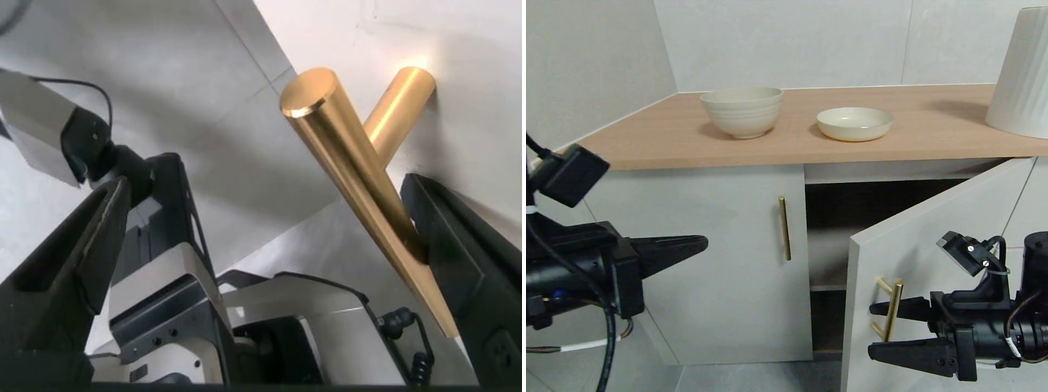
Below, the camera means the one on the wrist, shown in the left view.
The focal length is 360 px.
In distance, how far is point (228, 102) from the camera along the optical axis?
675 mm

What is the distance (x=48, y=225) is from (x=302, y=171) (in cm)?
57.7

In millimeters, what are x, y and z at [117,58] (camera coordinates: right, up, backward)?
(-243, 232, -584)

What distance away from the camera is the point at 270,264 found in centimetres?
94.3

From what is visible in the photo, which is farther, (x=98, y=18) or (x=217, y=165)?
(x=217, y=165)

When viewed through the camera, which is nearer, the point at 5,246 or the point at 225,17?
the point at 225,17

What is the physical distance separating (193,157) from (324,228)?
1.214 feet

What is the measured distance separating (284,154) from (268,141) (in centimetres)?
5.3

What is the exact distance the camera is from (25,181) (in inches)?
26.18

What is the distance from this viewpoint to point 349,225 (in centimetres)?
86.9

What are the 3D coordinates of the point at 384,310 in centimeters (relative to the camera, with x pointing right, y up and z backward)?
(24.7, -22.8, -72.7)

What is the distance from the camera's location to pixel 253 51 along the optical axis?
61.1cm

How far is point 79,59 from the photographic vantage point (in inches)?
22.67

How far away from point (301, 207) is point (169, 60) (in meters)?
0.49

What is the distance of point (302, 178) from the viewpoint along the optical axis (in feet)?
2.81

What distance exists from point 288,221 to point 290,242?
0.06 metres

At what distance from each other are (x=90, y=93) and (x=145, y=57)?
12.7cm

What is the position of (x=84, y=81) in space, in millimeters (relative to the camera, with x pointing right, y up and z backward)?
(-309, 201, -603)

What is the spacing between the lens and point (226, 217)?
2.951 feet

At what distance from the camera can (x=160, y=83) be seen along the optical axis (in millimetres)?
628

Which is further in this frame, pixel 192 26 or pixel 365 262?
pixel 365 262
